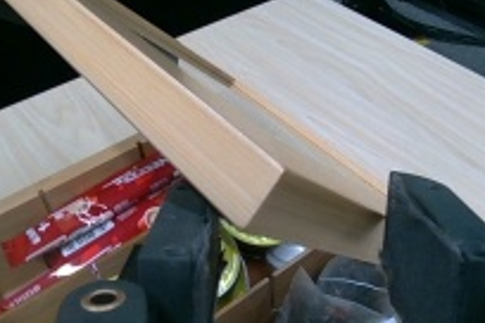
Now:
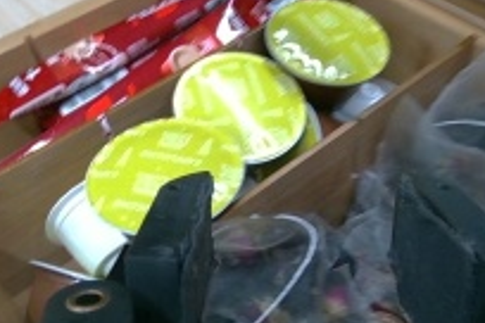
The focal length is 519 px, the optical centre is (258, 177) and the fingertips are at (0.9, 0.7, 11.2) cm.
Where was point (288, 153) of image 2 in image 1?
[228, 294]
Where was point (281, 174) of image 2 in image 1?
[223, 311]
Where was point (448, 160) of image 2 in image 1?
[332, 308]
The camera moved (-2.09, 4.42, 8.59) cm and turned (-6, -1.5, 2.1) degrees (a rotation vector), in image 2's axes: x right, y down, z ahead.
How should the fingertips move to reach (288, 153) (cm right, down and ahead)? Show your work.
Match in image 1: (228, 294)
Lens distortion: small
Corrected for the turn = (228, 294) rotated by (6, 1.5, -2.1) degrees = (245, 239)
Disparity in y = 239 - 153 = 86 px
Pixels from centre = 239 - 177 = 62 px
Depth = (focal length * move down - pixels from centre * move ahead) / disparity = (519 * 4.42 - 62 * 8.59) / 86 = (2293.98 - 532.58) / 86 = 1761.4 / 86 = 20.5 cm
Right of the camera = (x - centre x) * depth / focal length = (288 - 258) * 20.5 / 519 = 1.2 cm
Down from the camera = (y - centre y) * depth / focal length = (153 - 177) * 20.5 / 519 = -0.9 cm
From the fingertips = (right, down, depth) - fingertips = (1.2, -0.9, 20.5) - (0.9, 0.7, 11.2) = (0.3, -1.6, 9.3) cm
If I closed now, would that point be between the fingertips? no
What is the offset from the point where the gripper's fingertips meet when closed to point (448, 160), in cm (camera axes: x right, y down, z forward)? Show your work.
Match in image 1: (332, 308)
Lens distortion: small
Corrected for the turn = (332, 308) rotated by (6, 1.5, -2.1) degrees = (348, 249)
Disparity in x = 348 - 448 = -100 px
Pixels from centre = 348 - 258 = 90 px
Depth = (focal length * move right - pixels from centre * move ahead) / disparity = (519 * (-2.09) - 90 * 8.59) / (-100) = (-1084.71 - 773.1) / (-100) = -1857.81 / (-100) = 18.6 cm
Right of the camera = (x - centre x) * depth / focal length = (448 - 258) * 18.6 / 519 = 6.8 cm
Down from the camera = (y - centre y) * depth / focal length = (160 - 177) * 18.6 / 519 = -0.6 cm
From the fingertips = (right, down, depth) - fingertips = (6.8, -0.6, 18.6) - (0.9, 0.7, 11.2) = (5.9, -1.3, 7.4) cm
If I closed now, would that point be between the fingertips? no
